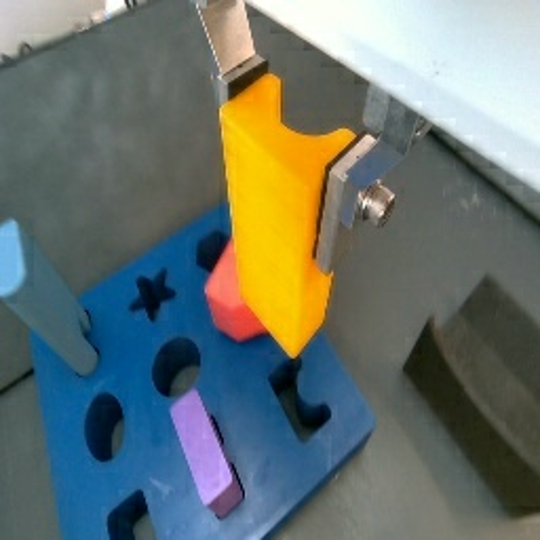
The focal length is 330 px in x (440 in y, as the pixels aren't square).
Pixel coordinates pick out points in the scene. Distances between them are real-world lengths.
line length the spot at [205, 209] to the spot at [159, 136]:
7.9 centimetres
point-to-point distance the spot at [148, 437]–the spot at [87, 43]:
29.7 centimetres
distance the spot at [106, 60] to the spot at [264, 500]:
34.9 centimetres
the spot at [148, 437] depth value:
26.3 centimetres
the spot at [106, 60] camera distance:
34.1 centimetres
